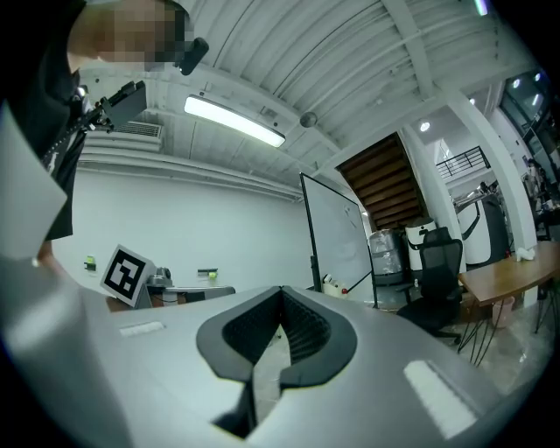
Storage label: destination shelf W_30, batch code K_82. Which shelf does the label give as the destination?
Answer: The label gives shelf W_30 as the destination.
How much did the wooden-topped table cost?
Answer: Can't tell from the photo.
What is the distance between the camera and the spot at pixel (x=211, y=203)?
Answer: 2.18 meters
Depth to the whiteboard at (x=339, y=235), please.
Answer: 1.00 meters
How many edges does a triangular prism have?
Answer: A triangular prism has nine edges.
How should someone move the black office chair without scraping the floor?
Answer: Roll it slowly on its base.
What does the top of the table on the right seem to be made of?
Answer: Wood, or something wood-look.
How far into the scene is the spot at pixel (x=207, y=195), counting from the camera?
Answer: 2.19 meters
